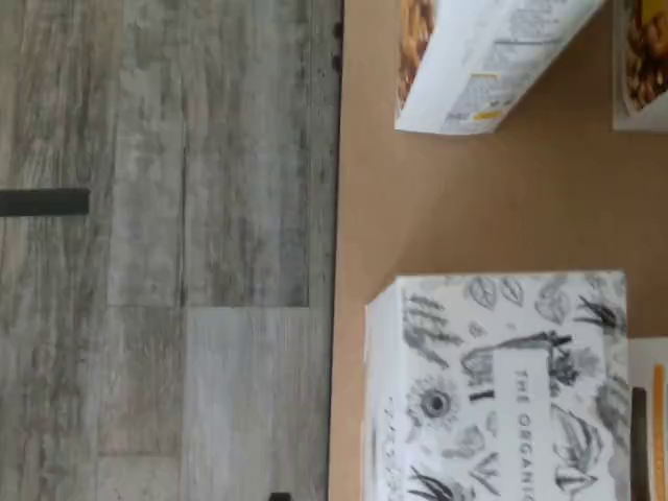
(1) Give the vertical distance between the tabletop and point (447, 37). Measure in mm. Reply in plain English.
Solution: It's 120 millimetres up.
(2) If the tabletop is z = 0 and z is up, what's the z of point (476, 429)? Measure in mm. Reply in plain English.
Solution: Its height is 185 millimetres.
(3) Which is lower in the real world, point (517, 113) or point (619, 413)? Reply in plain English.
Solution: It's point (517, 113).
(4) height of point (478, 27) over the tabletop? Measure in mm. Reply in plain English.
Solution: It's 131 millimetres up.
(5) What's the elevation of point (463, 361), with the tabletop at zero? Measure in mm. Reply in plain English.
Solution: It's 183 millimetres up.
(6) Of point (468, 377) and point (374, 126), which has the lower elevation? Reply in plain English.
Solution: It's point (374, 126).
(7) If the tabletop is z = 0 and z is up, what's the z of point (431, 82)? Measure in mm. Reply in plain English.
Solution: Its height is 77 millimetres.
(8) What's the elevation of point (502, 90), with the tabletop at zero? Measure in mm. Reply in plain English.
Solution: Its height is 72 millimetres.
